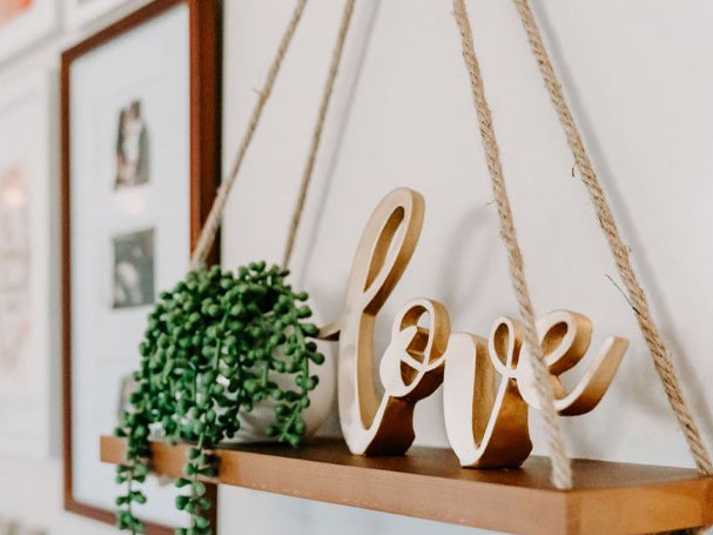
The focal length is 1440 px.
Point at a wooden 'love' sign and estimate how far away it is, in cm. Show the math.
Location: (449, 358)
Opposite edges: (345, 306), (585, 412)
Size in the image = sqrt((585 - 345)^2 + (412 - 306)^2) = 262 px
True size ≈ 17.1 cm
Distance from the camera = focal length * true size / size in the image = 1440 * 17.1 / 262 = 94.0 cm
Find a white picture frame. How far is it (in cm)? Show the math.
Location: (8, 272)
Opposite edges: (5, 448), (12, 85)
Size in the image = sqrt((12 - 5)^2 + (448 - 85)^2) = 363 px
True size ≈ 41.7 cm
Distance from the camera = focal length * true size / size in the image = 1440 * 41.7 / 363 = 165.4 cm
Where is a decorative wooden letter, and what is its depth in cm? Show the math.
Location: (361, 327)
Opposite edges: (368, 454), (389, 193)
Size in the image = sqrt((389 - 368)^2 + (454 - 193)^2) = 262 px
True size ≈ 18.6 cm
Distance from the camera = focal length * true size / size in the image = 1440 * 18.6 / 262 = 102.2 cm
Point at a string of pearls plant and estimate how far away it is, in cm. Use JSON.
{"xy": [203, 410], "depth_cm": 104.0}
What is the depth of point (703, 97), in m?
0.901
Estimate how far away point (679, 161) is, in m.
0.913
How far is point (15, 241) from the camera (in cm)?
164.3
